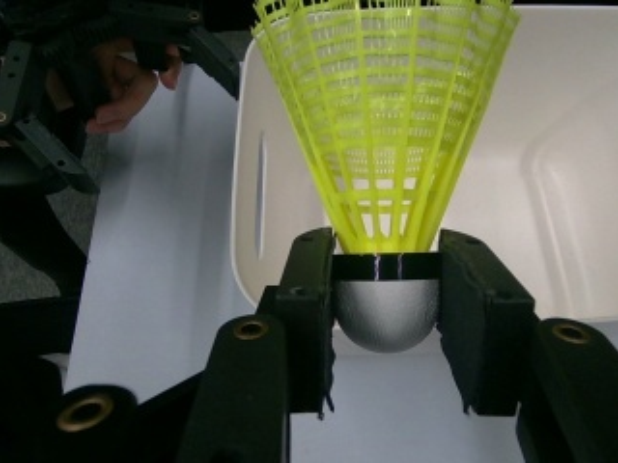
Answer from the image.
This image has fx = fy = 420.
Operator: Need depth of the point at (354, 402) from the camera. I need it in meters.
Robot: 0.297 m
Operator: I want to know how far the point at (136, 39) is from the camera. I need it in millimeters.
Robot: 255 mm
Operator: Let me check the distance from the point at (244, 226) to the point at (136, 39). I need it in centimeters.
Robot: 14.2 cm
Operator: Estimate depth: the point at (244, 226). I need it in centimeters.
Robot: 20.2 cm
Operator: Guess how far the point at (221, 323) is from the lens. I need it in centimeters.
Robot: 32.5 cm
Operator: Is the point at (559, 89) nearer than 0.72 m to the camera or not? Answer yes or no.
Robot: yes
